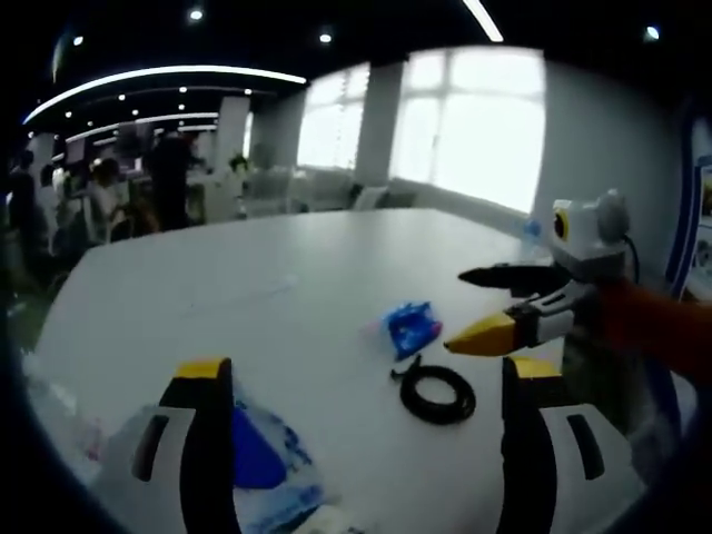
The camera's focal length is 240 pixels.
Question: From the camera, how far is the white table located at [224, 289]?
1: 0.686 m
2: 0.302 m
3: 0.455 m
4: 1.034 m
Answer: 3

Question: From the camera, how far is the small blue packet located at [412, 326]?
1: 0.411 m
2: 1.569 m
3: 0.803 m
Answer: 1

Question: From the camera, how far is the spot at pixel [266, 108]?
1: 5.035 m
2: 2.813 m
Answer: 1

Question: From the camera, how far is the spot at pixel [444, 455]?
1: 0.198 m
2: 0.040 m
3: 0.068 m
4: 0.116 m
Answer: 1

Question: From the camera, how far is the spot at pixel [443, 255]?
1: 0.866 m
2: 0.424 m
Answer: 1

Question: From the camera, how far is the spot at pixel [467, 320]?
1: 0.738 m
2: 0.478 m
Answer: 2

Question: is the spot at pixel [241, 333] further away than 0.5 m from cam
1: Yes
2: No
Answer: 2

